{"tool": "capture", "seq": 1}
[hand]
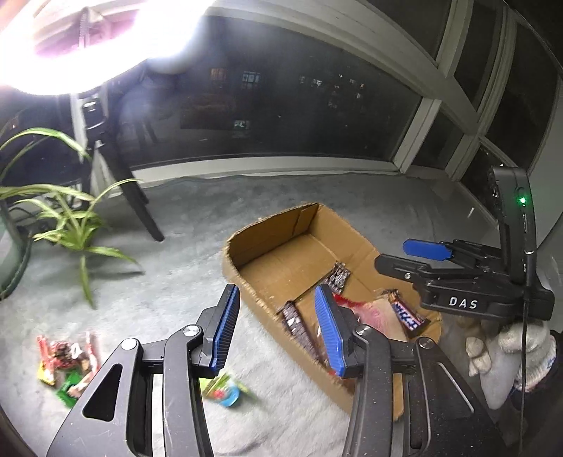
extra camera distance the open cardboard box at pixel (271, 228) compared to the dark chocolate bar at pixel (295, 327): 0.076 m
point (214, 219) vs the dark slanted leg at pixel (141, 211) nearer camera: the dark slanted leg at pixel (141, 211)
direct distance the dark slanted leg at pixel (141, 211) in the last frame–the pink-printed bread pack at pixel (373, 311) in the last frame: 0.308 m
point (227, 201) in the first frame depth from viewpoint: 0.365 m
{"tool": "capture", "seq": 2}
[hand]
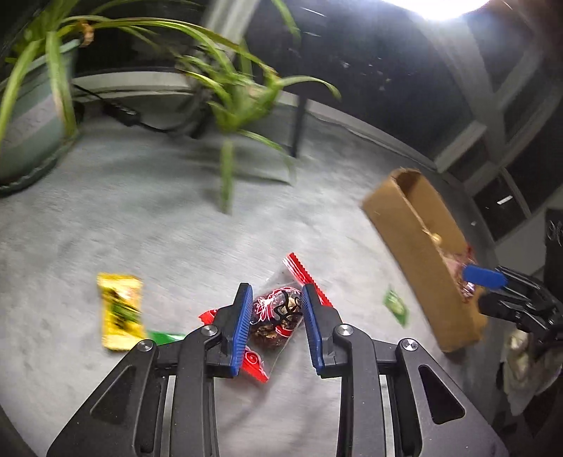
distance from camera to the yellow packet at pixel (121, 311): 0.100 m
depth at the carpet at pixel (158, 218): 0.150 m
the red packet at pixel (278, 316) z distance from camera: 0.114 m
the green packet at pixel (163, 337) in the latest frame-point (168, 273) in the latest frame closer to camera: the green packet at pixel (163, 337) in the latest frame
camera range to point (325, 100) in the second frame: 0.383 m
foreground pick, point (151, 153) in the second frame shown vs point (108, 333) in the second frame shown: point (108, 333) in the second frame shown
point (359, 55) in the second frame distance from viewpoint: 0.290 m
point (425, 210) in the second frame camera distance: 0.328 m
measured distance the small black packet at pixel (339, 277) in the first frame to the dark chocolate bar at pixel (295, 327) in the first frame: 0.114 m
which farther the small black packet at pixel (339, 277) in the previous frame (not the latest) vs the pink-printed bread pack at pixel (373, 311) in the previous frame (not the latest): the small black packet
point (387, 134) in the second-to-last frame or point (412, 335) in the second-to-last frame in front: point (412, 335) in the second-to-last frame
